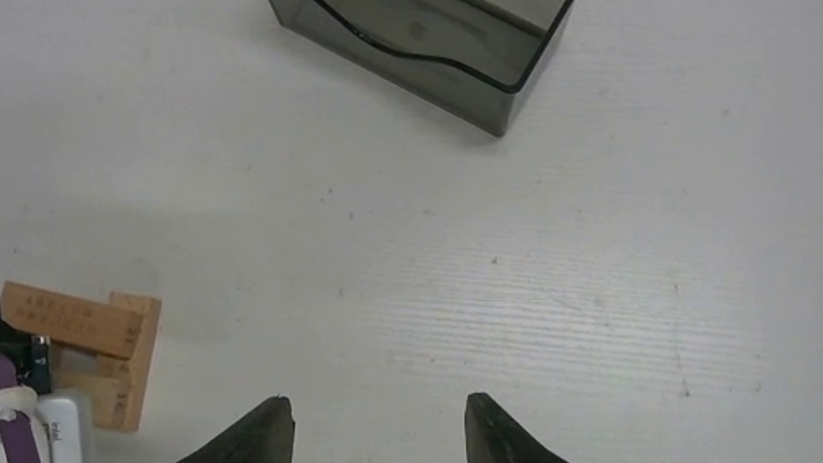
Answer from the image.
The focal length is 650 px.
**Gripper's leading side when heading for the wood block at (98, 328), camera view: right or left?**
left

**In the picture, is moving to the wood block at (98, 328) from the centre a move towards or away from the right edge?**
away from

